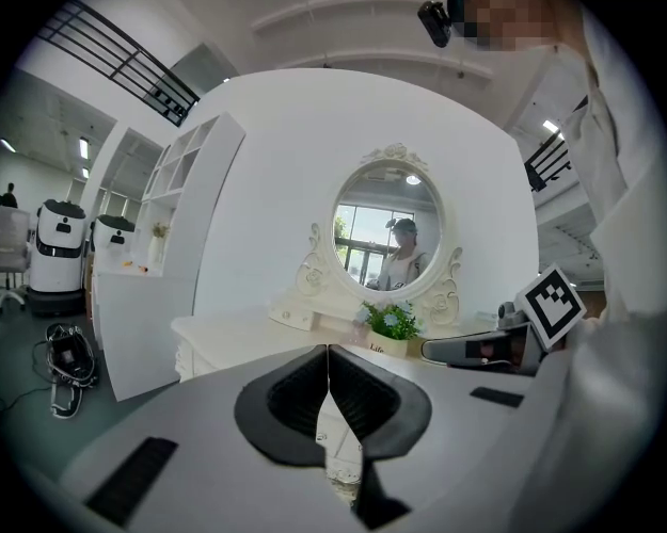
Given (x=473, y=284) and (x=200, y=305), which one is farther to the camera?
(x=200, y=305)

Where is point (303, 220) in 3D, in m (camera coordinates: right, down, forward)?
(-0.139, -0.218, 0.729)

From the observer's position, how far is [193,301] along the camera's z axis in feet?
2.803

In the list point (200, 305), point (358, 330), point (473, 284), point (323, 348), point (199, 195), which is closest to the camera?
point (323, 348)

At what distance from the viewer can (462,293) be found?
524 millimetres

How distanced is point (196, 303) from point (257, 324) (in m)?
0.745

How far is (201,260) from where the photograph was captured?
87.4 cm

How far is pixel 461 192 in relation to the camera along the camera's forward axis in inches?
22.06

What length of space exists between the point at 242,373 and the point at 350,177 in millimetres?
751

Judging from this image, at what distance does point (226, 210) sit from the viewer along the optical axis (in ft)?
2.849

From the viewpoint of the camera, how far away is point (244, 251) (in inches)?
31.33

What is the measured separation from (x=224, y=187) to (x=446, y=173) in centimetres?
129.4

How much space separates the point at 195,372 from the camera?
27.3 cm

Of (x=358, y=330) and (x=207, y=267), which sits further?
(x=207, y=267)

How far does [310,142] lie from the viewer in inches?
30.28

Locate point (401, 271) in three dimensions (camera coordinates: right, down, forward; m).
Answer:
(0.269, 0.019, 0.608)

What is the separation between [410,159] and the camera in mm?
591

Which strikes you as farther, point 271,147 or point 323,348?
point 271,147

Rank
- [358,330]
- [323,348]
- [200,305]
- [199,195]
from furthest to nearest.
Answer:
1. [200,305]
2. [199,195]
3. [358,330]
4. [323,348]

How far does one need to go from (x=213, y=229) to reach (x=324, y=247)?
2.582ft

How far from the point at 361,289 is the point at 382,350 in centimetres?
25.1

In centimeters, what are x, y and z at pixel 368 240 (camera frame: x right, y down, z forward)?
(14.5, -10.7, 64.9)

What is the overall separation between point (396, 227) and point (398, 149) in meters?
0.360
